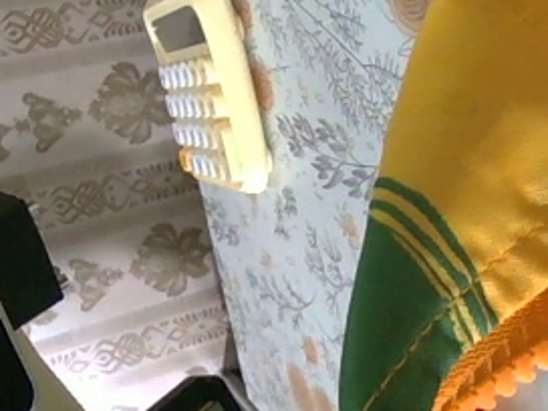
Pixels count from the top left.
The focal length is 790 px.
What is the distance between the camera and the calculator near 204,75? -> 44.1 centimeters.
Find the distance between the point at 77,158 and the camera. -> 67.4 centimeters.
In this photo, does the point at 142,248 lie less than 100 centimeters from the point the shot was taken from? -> Yes.
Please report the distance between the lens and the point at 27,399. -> 14.8 centimeters.
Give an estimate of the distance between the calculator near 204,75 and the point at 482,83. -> 34.8 centimeters.
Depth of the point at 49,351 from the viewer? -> 69.5 centimeters.
